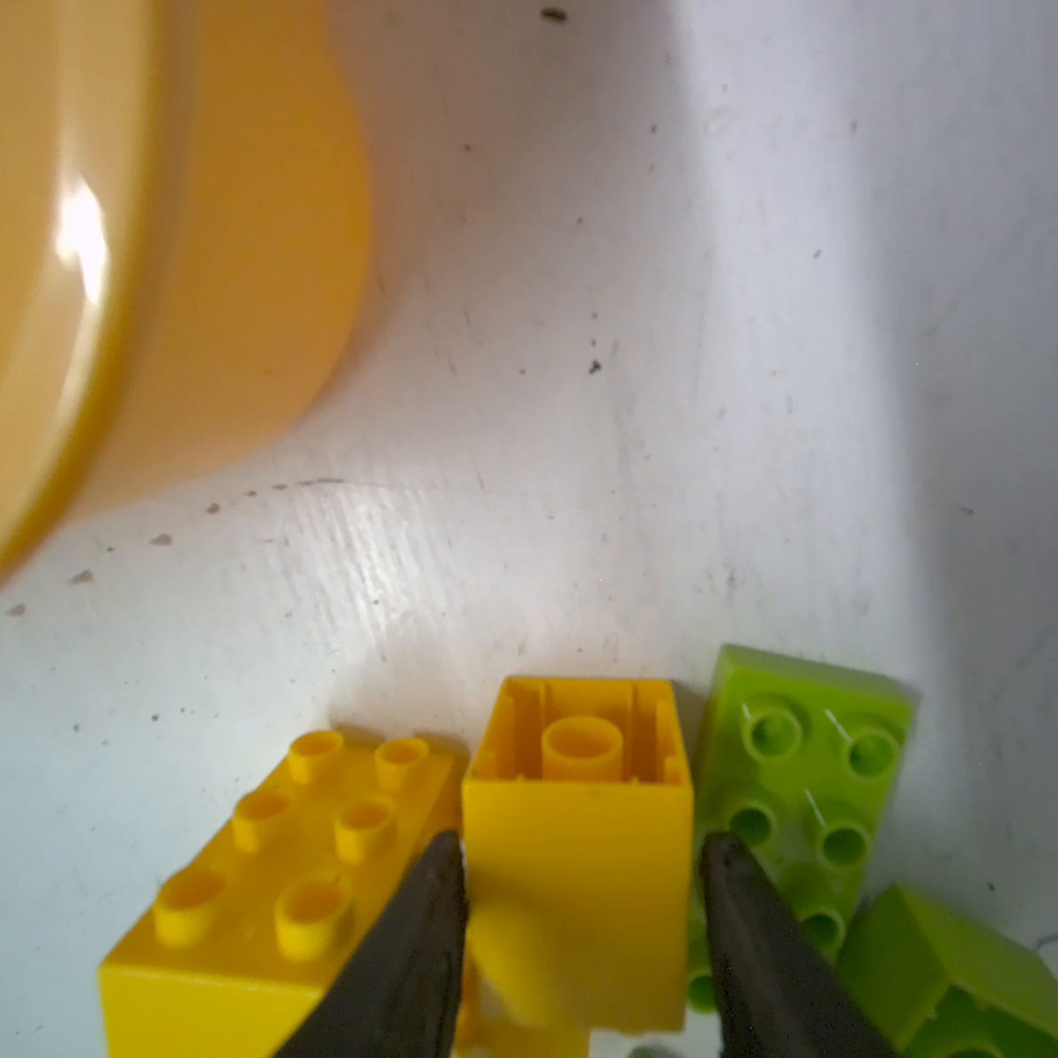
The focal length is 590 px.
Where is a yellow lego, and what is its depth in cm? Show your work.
Location: (575, 791)
Edge pixels: (467, 852), (690, 858)
Span in the image = √((690 - 467)² + (858 - 852)²) = 223 px
Actual span ≈ 3.1 cm
Distance from the camera = focal length · actual span / span in the image = 590 · 3.1 / 223 = 8.2 cm
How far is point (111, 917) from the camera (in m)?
0.131
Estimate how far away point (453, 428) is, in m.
0.105
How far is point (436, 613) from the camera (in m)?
0.112
